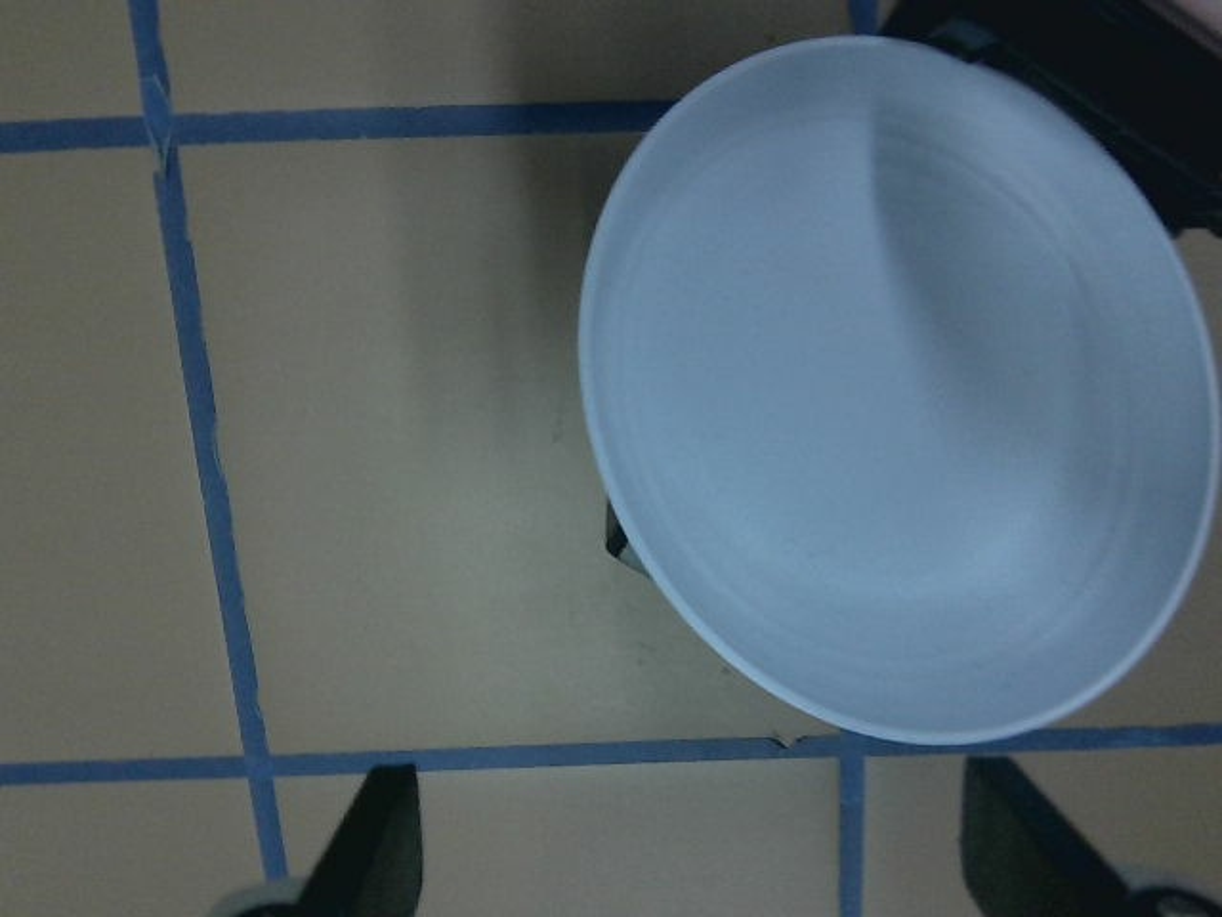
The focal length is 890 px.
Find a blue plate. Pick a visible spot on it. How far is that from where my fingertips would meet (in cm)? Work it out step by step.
Where the fingertips would meet: at (684, 779), depth ≈ 16.0 cm
Blue plate: at (896, 381), depth ≈ 29.0 cm
Ahead = object depth - fingertip depth = 29.0 - 16.0 = 13.0 cm
Right of the fingertips ≈ 7.9 cm
Down from the fingertips ≈ -8.4 cm
Distance = √(ahead² + right² + down²) = √(13.0² + 7.9² + (-8.4)²) = 17.4 cm
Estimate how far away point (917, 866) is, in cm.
36.6
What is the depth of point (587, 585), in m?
0.33
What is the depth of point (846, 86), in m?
0.26
